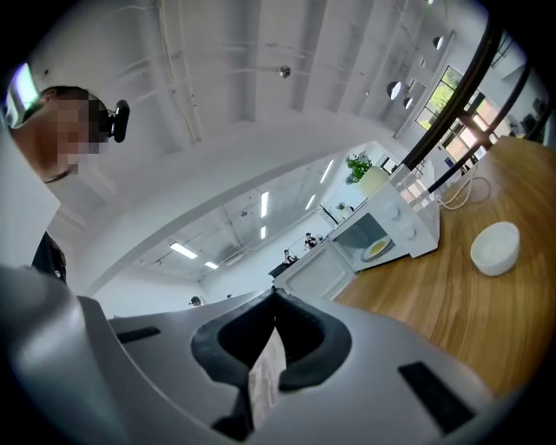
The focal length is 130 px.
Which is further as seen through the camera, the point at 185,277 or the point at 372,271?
the point at 185,277

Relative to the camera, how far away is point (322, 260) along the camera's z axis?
616 mm

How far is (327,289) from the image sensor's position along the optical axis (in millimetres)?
565

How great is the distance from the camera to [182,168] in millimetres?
1570

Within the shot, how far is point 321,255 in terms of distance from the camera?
62.3cm

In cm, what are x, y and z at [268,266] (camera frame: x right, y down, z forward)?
(-32.1, 153.3, 475.1)

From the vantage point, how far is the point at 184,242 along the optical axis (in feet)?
10.350

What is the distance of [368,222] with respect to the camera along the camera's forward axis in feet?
2.184

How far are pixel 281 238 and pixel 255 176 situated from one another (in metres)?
3.848

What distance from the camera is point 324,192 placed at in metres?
5.453

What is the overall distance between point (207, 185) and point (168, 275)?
389.6 cm

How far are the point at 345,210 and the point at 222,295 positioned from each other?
517.5 cm

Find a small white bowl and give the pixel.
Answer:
(495, 248)

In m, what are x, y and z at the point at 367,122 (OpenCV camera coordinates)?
(3.282, -3.718, 3.469)

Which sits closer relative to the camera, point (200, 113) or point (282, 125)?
point (200, 113)

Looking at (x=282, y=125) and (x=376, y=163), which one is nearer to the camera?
(x=282, y=125)

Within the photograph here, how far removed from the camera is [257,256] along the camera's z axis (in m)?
5.035

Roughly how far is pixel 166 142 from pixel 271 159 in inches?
67.44
